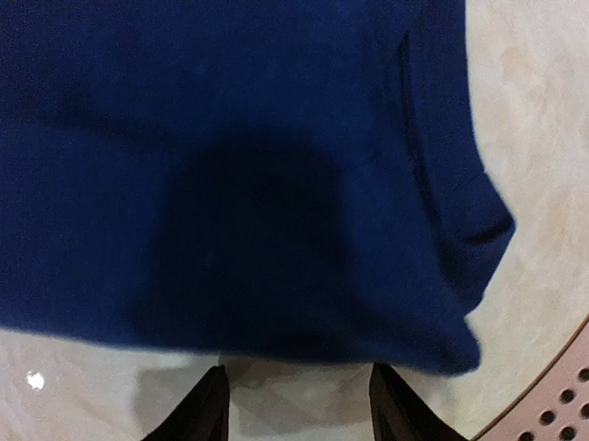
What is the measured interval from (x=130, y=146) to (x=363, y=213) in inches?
2.75

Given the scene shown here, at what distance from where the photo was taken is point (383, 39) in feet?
0.27

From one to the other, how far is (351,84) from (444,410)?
0.462 ft

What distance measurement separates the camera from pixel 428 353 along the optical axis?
101 mm

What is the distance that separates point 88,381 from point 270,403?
0.07 metres

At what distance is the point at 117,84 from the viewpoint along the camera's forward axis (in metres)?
0.07

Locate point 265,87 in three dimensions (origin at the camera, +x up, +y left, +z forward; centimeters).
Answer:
(3.6, 0.8, 8.1)

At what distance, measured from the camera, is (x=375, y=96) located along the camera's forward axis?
8.7 centimetres

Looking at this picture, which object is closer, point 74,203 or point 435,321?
point 74,203

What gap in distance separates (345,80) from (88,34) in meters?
0.08

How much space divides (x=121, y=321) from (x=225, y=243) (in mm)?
42

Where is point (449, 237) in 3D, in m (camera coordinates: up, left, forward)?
(-0.006, -0.051, 0.095)

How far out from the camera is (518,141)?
10.1 centimetres

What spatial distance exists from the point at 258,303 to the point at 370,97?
6.9 centimetres

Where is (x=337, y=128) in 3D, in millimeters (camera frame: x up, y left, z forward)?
(26, -12, 86)

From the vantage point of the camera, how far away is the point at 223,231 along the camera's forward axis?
8.6cm

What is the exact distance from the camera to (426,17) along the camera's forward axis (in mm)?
83

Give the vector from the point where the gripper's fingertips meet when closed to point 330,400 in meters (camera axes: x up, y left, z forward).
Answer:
(-0.015, -0.012, 0.011)

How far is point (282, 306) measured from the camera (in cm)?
9.0

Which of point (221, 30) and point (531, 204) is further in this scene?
point (531, 204)

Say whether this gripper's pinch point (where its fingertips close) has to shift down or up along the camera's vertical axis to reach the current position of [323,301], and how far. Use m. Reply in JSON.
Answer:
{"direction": "up", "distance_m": 0.028}

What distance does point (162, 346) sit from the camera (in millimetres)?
86

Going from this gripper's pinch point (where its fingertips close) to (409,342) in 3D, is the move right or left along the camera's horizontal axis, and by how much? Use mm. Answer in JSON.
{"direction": "right", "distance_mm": 38}

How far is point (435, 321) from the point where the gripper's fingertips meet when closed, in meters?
0.05
